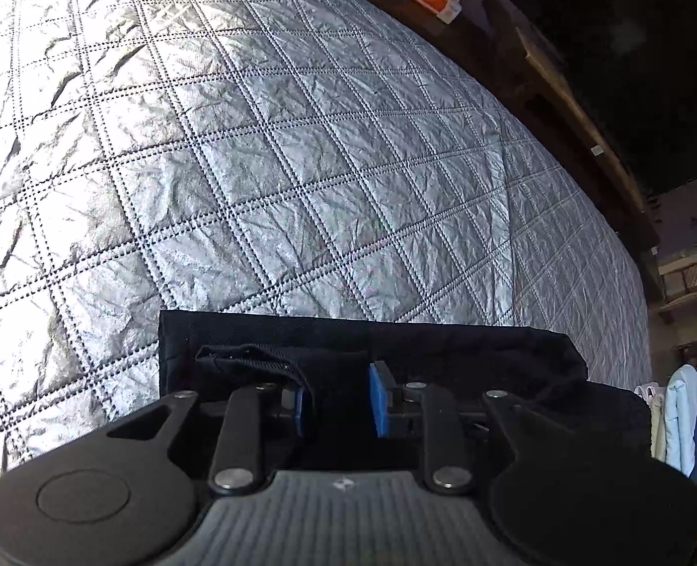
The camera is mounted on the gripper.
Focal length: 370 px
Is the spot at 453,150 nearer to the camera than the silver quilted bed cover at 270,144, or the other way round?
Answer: silver quilted bed cover at 270,144
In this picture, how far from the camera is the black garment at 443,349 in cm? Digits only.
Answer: 24.4
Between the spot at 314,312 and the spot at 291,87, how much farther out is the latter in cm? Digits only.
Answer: 4.3
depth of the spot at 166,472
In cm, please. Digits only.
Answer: 5.7
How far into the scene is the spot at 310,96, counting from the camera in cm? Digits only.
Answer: 25.8
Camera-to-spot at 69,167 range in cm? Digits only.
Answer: 14.9
